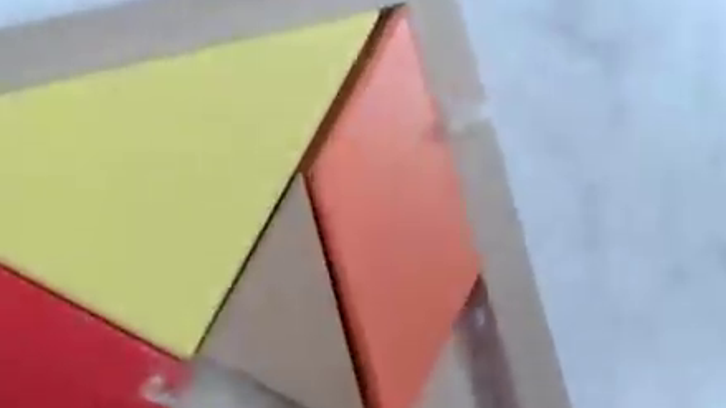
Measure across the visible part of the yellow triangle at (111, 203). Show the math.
True size ≈ 4.1 cm
Opposite edges: (83, 76), (141, 335)
Apparent size = √((141 - 83)² + (335 - 76)²) = 265 px
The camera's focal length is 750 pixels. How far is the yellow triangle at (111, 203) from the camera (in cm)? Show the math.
Depth = focal length × true size / apparent size = 750 × 4.1 / 265 = 11.6 cm
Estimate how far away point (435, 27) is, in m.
0.12
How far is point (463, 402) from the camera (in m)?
0.13
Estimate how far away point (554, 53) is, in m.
0.14
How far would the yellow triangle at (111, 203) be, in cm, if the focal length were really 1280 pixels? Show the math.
Depth = focal length × true size / apparent size = 1280 × 4.1 / 265 = 19.8 cm
